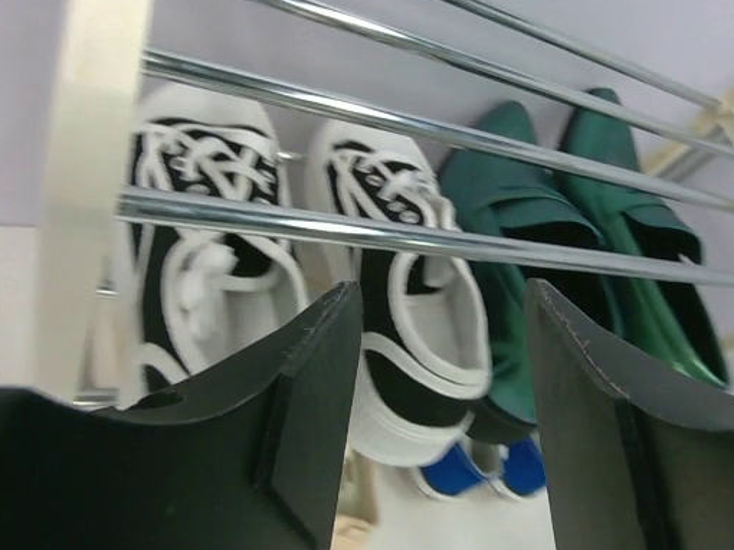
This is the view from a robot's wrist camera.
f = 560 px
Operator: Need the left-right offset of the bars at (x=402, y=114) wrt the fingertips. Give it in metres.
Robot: 0.016 m left.
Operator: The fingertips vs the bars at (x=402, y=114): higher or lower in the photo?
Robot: Lower.
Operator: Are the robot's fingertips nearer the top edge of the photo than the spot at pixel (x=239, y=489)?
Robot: Yes.
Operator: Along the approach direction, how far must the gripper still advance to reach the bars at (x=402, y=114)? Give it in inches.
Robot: 4.0 in.
